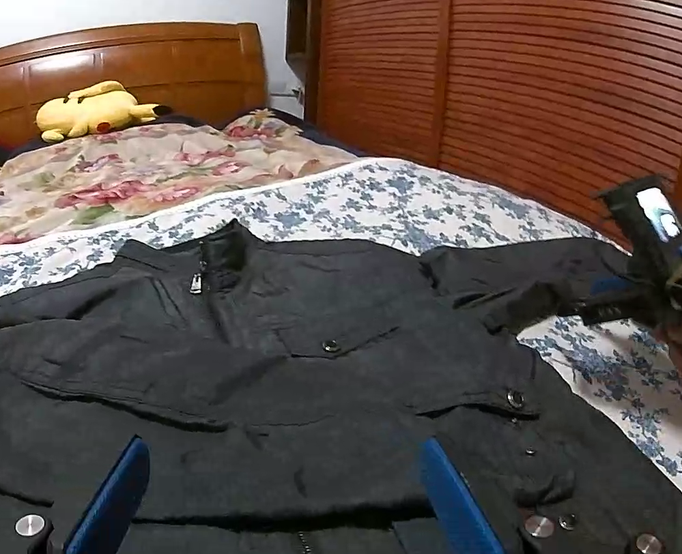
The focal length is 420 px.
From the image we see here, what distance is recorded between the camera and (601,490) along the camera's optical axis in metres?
0.215

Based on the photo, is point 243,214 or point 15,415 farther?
point 243,214

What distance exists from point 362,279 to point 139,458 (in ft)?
1.263

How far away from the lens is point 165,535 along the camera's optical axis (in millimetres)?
176

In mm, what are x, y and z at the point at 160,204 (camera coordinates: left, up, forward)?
(329, 142, 724)

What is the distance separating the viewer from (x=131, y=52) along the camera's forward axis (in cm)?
140.5

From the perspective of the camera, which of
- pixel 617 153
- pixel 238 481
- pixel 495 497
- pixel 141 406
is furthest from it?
pixel 617 153

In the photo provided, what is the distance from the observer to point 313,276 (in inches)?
18.49

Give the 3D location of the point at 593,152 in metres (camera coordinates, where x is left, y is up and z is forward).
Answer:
(-0.503, 0.260, 0.702)

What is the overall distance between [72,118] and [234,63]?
75.4 centimetres

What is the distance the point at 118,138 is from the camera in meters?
1.230

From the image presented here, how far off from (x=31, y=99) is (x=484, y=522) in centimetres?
183.3

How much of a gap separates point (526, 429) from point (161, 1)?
1967mm

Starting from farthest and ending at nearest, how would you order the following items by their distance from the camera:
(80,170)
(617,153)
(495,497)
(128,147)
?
(128,147) → (80,170) → (617,153) → (495,497)

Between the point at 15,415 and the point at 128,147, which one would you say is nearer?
the point at 15,415

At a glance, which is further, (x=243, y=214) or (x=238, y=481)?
(x=243, y=214)

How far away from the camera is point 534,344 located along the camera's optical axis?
1.320 feet

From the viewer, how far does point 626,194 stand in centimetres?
29.9

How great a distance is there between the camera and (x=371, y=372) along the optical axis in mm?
331

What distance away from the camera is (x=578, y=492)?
0.215m

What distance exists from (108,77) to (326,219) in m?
1.356

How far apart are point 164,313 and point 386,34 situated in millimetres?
1158

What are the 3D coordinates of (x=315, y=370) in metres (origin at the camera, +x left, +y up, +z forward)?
(0.020, -0.073, 0.327)
